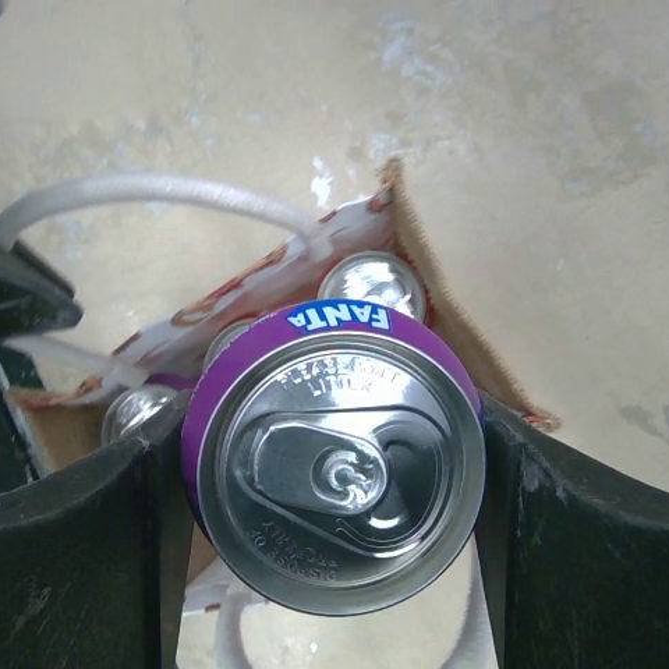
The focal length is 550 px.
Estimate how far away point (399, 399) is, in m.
0.105
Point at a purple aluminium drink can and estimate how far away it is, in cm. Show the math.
Position in the image: (336, 456)
Opposite edges: (333, 300), (333, 613)
Span in the image = 613 - 300 = 313 px
Actual span ≈ 6.2 cm
Distance = focal length · actual span / span in the image = 550 · 6.2 / 313 = 10.9 cm
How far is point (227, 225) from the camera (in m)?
0.407
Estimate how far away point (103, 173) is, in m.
0.420
